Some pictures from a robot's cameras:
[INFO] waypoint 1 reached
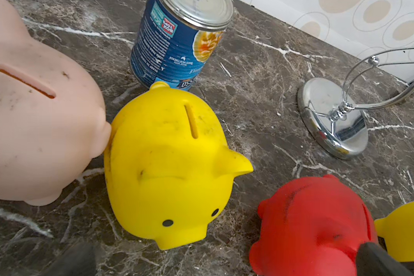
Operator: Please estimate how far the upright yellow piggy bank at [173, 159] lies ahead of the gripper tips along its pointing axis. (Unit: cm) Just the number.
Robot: 7.3
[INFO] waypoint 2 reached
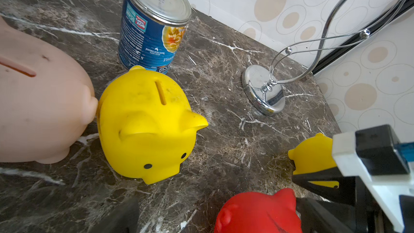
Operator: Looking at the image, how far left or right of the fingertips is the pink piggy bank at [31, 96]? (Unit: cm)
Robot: 13.3 to the left
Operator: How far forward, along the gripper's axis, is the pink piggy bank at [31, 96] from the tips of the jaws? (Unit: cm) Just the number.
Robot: 4.7
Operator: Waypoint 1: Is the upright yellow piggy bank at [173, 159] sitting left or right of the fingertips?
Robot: left
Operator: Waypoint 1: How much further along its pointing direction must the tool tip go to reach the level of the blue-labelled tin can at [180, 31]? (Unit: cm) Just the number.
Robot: 18.7
